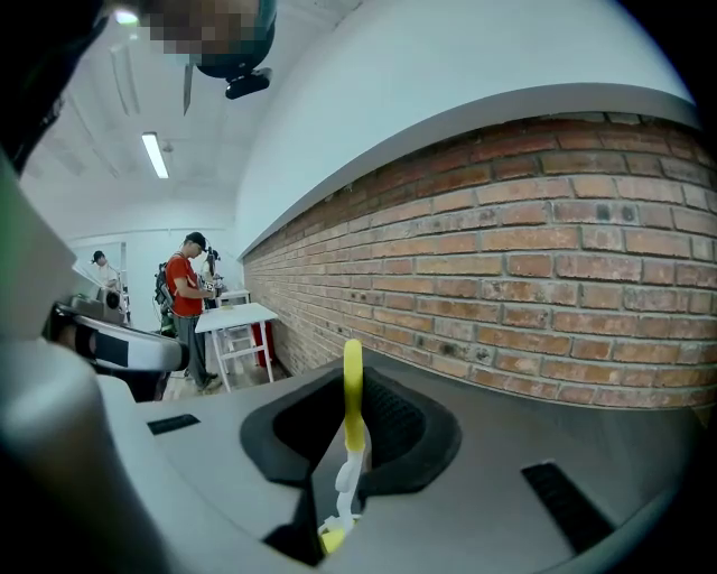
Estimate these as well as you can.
<question>Which has the larger depth value, the point at [399, 238] or the point at [481, 150]?</question>
<answer>the point at [399, 238]</answer>
<question>What is the distance between the point at [371, 148] and the point at [273, 251], measured point to point? Measure in cm.</question>
<answer>about 138 centimetres</answer>
<question>Camera distance of the point at [273, 251]? Measure in cm.</question>
<answer>about 151 centimetres</answer>
<question>Quick sanity check: the point at [227, 247] more than 100 centimetres out from the camera?</question>
<answer>yes</answer>
<question>From the camera, how far is the point at [433, 376]? Measure in cm.</question>
<answer>about 46 centimetres</answer>
